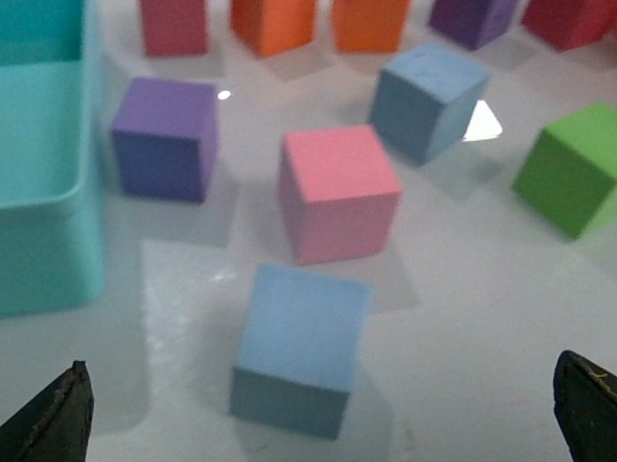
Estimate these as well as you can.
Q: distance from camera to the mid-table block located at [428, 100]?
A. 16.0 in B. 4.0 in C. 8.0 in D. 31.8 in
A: A. 16.0 in
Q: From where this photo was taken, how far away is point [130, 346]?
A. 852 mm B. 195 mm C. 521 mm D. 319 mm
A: D. 319 mm
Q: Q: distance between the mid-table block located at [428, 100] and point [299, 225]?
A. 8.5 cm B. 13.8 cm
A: B. 13.8 cm
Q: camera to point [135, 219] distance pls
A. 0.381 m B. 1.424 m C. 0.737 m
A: A. 0.381 m
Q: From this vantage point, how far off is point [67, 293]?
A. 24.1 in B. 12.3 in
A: B. 12.3 in
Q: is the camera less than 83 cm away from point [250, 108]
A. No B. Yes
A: B. Yes
